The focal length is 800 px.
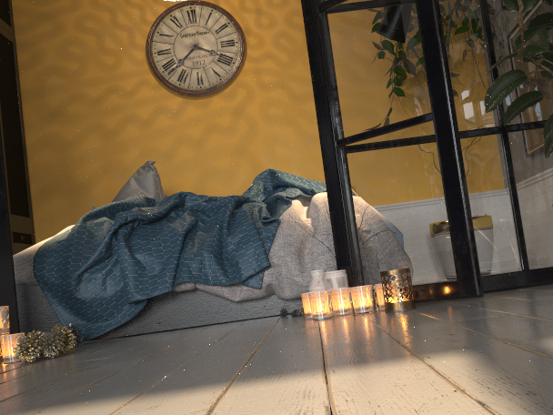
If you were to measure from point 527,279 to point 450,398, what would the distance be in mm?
2345

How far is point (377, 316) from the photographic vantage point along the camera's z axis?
8.60 feet

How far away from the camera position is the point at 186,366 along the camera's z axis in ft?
5.86

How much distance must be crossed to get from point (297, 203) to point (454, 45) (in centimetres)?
109

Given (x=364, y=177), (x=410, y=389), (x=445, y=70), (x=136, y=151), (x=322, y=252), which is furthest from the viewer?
(x=136, y=151)

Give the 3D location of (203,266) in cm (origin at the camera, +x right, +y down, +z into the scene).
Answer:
(-32, 26, 356)

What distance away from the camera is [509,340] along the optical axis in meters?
1.38

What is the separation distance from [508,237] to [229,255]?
1.20 meters

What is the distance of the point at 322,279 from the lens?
10.2 feet

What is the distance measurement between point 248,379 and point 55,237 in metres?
2.71

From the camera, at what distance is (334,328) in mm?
2300

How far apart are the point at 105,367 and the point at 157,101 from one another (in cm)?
408

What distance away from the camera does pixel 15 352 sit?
2.68m

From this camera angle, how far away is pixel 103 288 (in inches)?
141

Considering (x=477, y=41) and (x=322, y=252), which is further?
(x=322, y=252)

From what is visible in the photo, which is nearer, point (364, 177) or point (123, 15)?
point (364, 177)

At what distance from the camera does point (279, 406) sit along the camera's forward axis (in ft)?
3.39

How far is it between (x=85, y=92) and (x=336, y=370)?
5.03m

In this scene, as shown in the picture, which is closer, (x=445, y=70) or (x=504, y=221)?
(x=445, y=70)

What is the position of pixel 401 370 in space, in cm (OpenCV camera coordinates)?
(19, 24, 119)

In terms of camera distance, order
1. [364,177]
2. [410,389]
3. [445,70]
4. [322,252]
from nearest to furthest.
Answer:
[410,389] → [445,70] → [364,177] → [322,252]

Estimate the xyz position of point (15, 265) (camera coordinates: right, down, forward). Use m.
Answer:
(-1.17, 0.26, 3.71)

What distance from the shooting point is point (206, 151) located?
19.4ft
